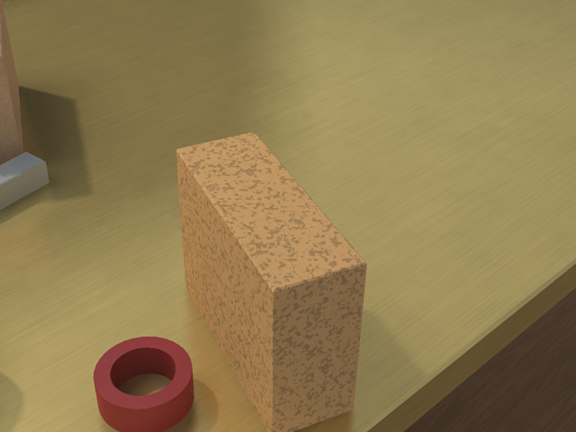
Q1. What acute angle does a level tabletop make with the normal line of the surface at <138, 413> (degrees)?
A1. approximately 1 deg

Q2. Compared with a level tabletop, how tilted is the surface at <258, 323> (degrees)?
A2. approximately 90 deg

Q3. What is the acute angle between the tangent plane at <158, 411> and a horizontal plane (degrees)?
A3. approximately 90 deg

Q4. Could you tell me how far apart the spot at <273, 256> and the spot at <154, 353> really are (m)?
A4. approximately 0.10 m

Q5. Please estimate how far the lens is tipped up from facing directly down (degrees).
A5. approximately 54 deg

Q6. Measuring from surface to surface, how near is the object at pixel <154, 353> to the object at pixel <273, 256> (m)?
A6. approximately 0.02 m

